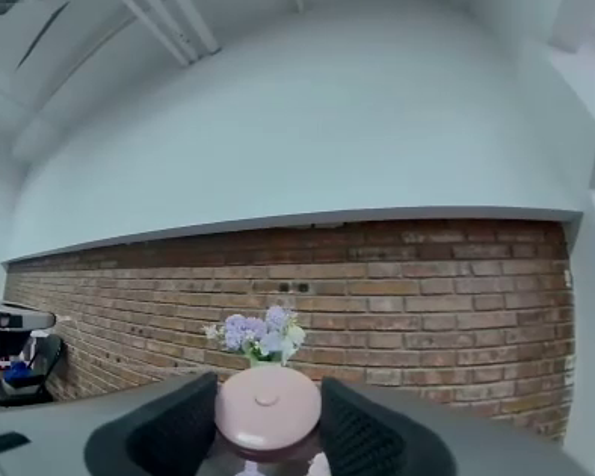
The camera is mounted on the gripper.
closer one? point <144, 342> / point <103, 239> Answer: It looks like point <144, 342> is nearer.
Need depth of point <192, 292> from the camera. Give it in centimetres. Answer: 88.2 centimetres or so.
Quick one: point <225, 299> or point <237, 76>, which is farther out from the camera? Answer: It would be point <237, 76>.
Point <106, 79> or point <283, 257>: which one is farther away from the camera? Answer: Point <106, 79> is further.
Let me check the distance from point <144, 342> to point <106, 79>. Give it in centimetres. Answer: It's about 247.1 centimetres.
